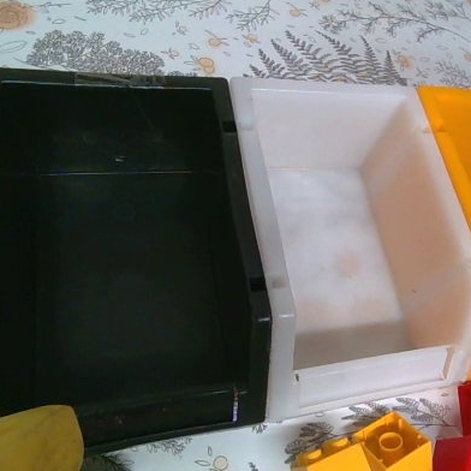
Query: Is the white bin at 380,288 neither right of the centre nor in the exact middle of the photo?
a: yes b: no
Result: b
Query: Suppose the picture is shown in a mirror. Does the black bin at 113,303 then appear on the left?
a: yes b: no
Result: b
